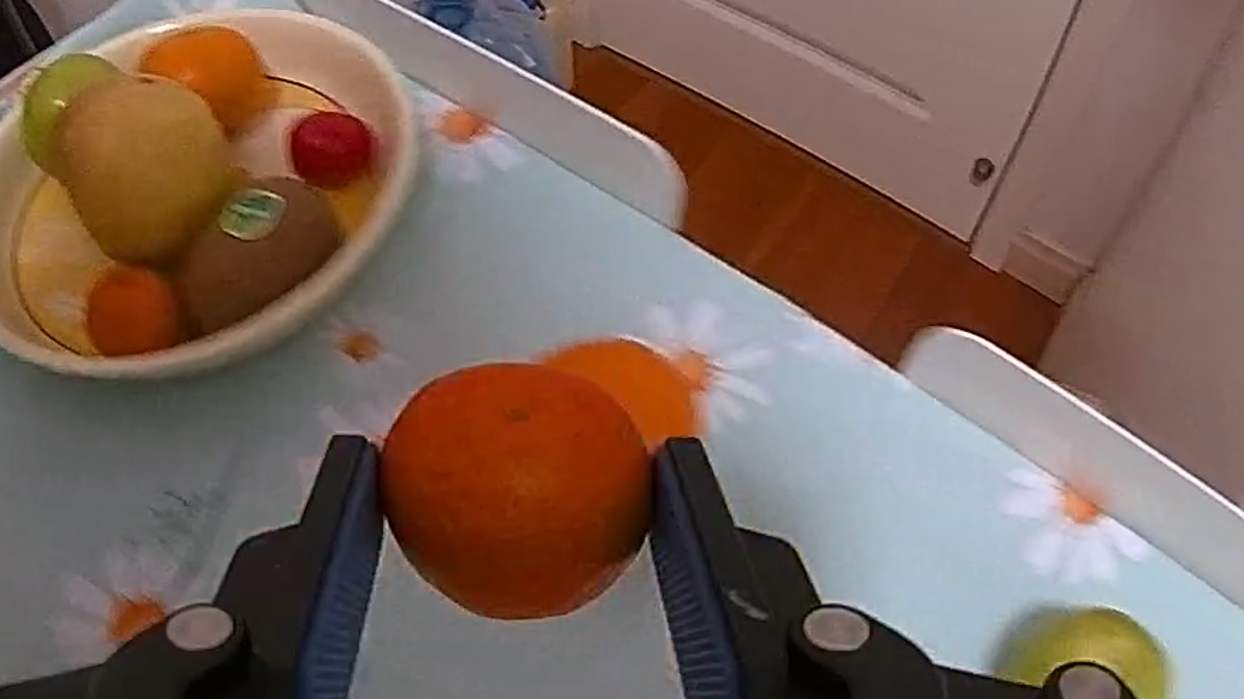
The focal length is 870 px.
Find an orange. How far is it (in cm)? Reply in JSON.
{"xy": [518, 509], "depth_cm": 10.6}
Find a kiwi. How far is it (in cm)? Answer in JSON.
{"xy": [260, 267], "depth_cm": 28.3}
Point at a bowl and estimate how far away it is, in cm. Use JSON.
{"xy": [387, 128], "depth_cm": 34.1}
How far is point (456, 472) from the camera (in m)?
0.11
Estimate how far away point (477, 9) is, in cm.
97.7
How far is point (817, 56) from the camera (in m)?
1.26
